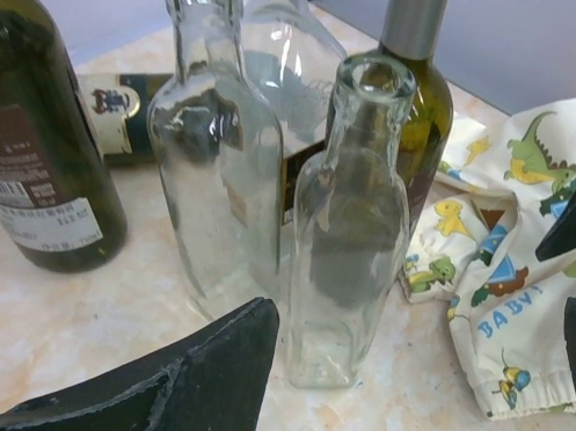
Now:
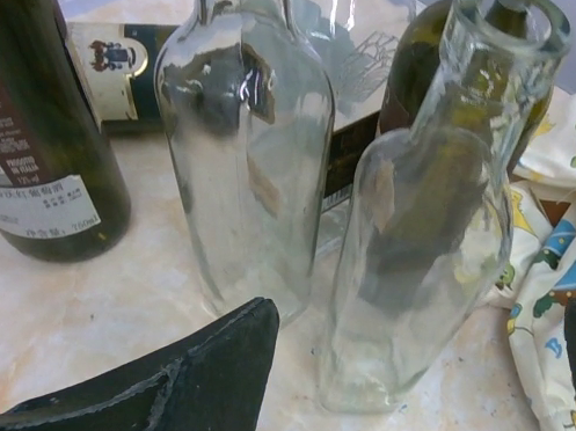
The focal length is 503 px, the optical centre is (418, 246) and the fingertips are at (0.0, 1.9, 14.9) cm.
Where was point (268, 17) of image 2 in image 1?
[228, 74]
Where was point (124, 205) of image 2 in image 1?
[121, 224]
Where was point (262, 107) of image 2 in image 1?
[233, 138]
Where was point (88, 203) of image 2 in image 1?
[93, 221]
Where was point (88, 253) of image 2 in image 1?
[92, 264]
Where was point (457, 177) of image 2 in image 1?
[369, 188]
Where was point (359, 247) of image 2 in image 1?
[302, 248]
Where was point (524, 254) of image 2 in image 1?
[463, 254]
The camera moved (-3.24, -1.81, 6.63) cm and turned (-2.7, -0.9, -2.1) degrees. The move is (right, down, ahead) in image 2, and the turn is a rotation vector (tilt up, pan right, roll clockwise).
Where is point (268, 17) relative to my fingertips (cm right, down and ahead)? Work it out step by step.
Same point in image 1: (228, 74)
Lens distortion: small
Corrected for the turn = (228, 74) rotated by (2.7, 0.9, 2.1) degrees = (241, 41)
Disparity in x = 241 - 268 = -27 px
Pixels from centre = 241 - 418 = -177 px
Depth = (focal length × move right - pixels from centre × move ahead) / disparity = (503 × (-3.24) - (-177) × 6.63) / (-27) = (-1629.72 - (-1173.51)) / (-27) = -456.21 / (-27) = 16.9 cm
Right of the camera = (x - centre x) × depth / focal length = (268 - 418) × 16.9 / 503 = -5.0 cm
Down from the camera = (y - centre y) × depth / focal length = (17 - 246) × 16.9 / 503 = -7.7 cm
Offset = (right, down, depth) - fingertips = (-5.0, -7.7, 16.9) - (0.0, 1.9, 14.9) = (-5.0, -9.6, 2.0) cm
Between the fingers? no
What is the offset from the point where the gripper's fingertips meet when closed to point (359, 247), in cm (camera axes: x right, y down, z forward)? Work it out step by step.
Same point in image 1: (302, 248)
Lens distortion: small
Corrected for the turn = (302, 248) rotated by (2.7, 0.9, 2.1) degrees = (311, 220)
Disparity in x = 311 - 359 = -48 px
Pixels from centre = 311 - 418 = -107 px
Depth = (focal length × move right - pixels from centre × move ahead) / disparity = (503 × (-3.24) - (-107) × 6.63) / (-48) = (-1629.72 - (-709.41)) / (-48) = -920.31 / (-48) = 19.2 cm
Right of the camera = (x - centre x) × depth / focal length = (359 - 418) × 19.2 / 503 = -2.3 cm
Down from the camera = (y - centre y) × depth / focal length = (247 - 246) × 19.2 / 503 = 0.0 cm
Offset = (right, down, depth) - fingertips = (-2.3, 0.0, 19.2) - (0.0, 1.9, 14.9) = (-2.3, -1.9, 4.3) cm
Between the fingers? no
